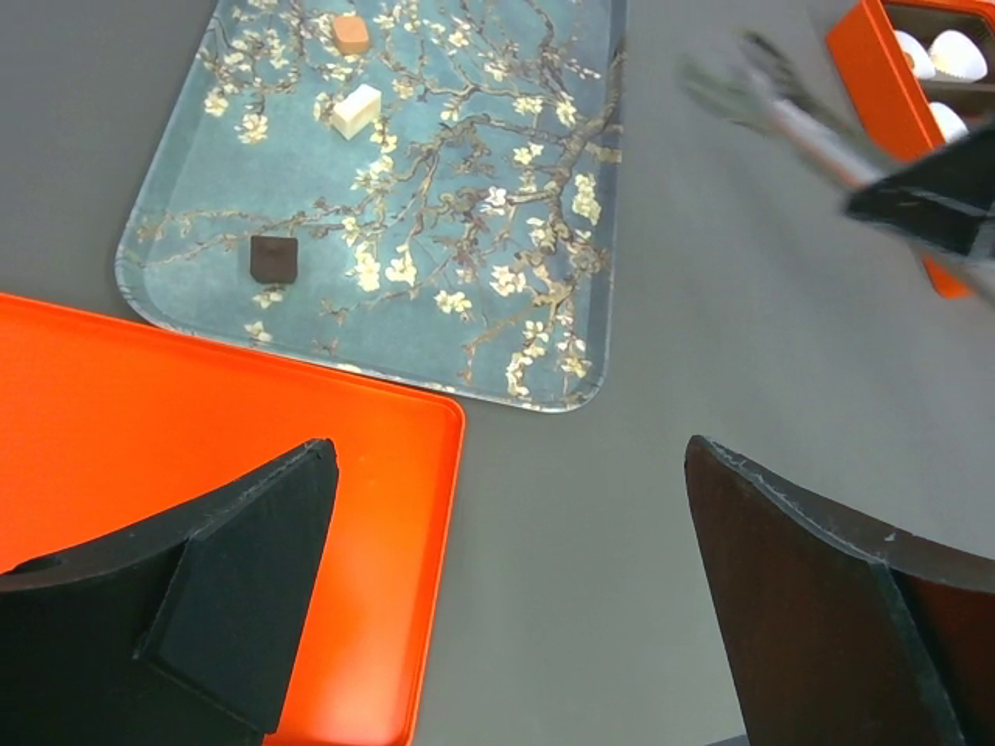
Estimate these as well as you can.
Question: Image question: is the orange tray at (115, 404) up or down from the blue blossom-patterned tray at (454, 229)?
Answer: down

Question: Can you tell if the blue blossom-patterned tray at (454, 229) is to the right of your hand?
Answer: No.

Question: To reach the blue blossom-patterned tray at (454, 229), which way would the orange tray at (115, 404) need to slide across the image, right or left?
Answer: right

